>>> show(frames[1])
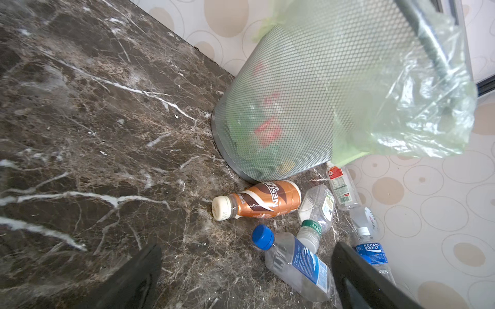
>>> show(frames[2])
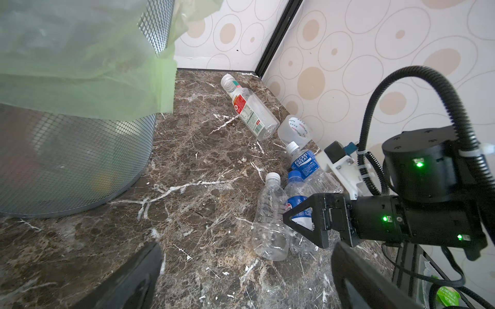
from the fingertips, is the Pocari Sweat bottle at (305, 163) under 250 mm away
Nope.
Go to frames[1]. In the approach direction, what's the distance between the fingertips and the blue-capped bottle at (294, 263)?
Around 98 mm.
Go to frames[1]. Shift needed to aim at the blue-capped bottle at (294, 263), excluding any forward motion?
Right 75 mm, down 161 mm.
